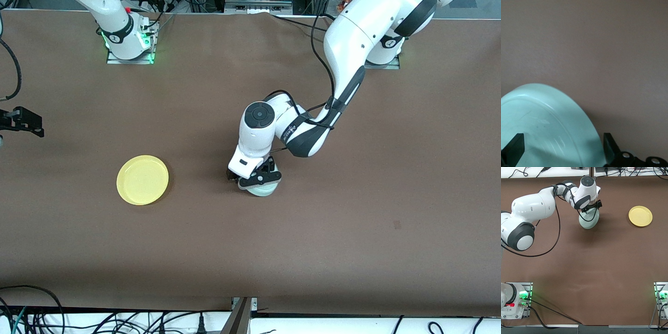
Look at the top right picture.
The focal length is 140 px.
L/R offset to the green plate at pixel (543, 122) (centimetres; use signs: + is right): -2.1
